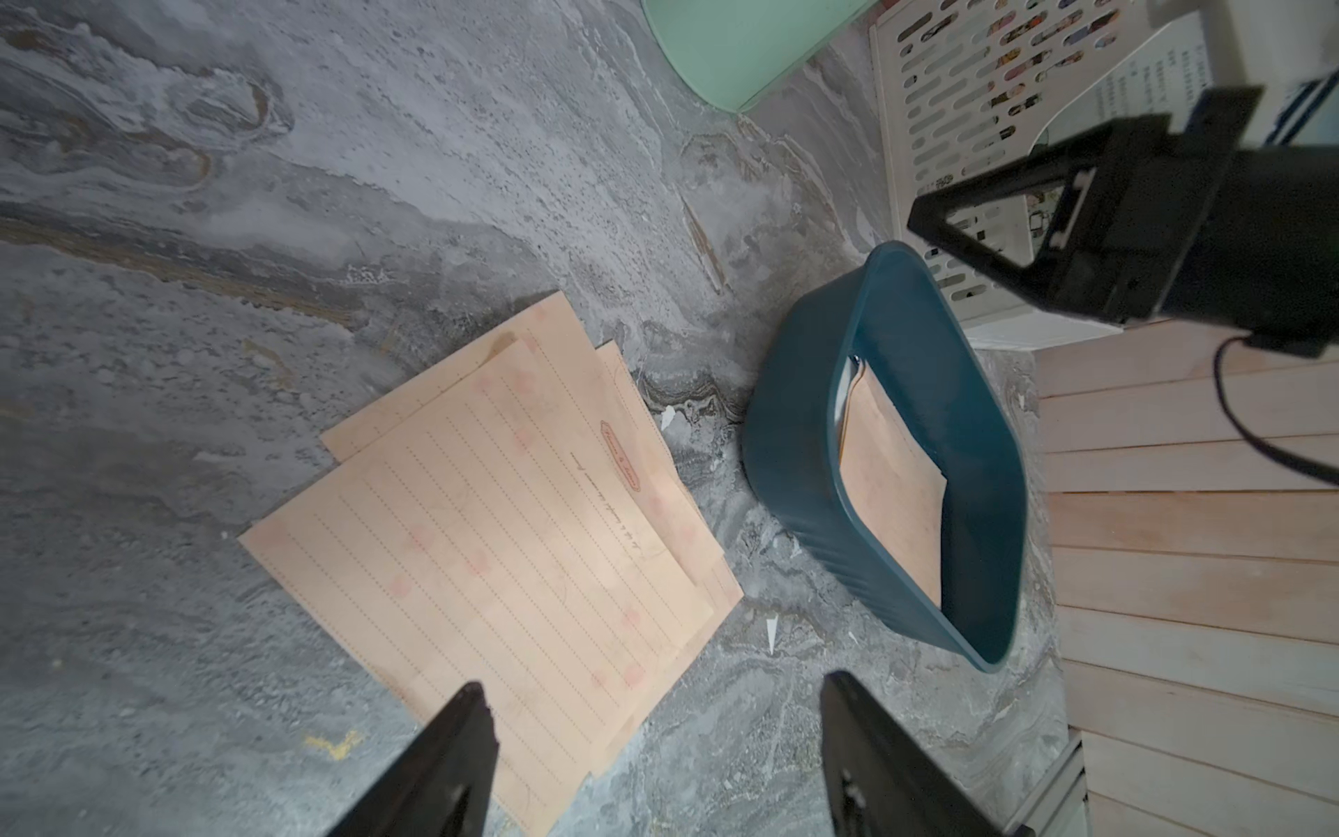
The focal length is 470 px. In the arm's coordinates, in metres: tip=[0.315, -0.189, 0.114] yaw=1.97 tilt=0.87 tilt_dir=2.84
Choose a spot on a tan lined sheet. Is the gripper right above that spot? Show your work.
Tan lined sheet: at (471, 553)
Spot straight below the gripper: (495, 609)
Error right in the picture ~ -0.009 m
Error up in the picture ~ 0.019 m
Picture right, in the arm's axes = (cos(yaw), sin(yaw)) = (cos(1.97), sin(1.97)) = (-0.389, 0.921)
Picture up, in the arm's axes = (-sin(yaw), cos(yaw)) = (-0.921, -0.389)
Move = error right * picture right + error up * picture up = -0.009 * (-0.389, 0.921) + 0.019 * (-0.921, -0.389) = (-0.014, -0.016) m
Target = tip + move = (0.315, -0.189) + (-0.014, -0.016) = (0.301, -0.205) m
Distance to move = sqrt((-0.014)**2 + (-0.016)**2) = 0.021 m
Lined up (within 0.02 m)? 0.021 >= 0.02, so no
